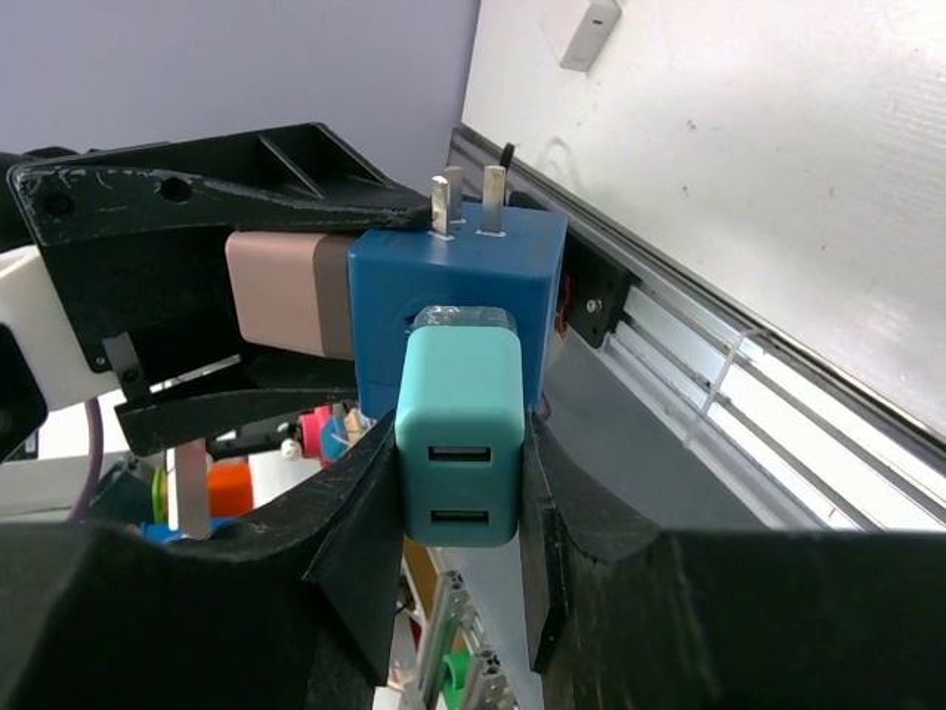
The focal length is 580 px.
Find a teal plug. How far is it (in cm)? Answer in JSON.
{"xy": [461, 417], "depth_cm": 11.1}
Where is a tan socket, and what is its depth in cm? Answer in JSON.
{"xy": [287, 277], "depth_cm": 18.2}
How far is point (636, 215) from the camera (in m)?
0.434
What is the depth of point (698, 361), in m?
0.381
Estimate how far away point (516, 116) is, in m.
0.592
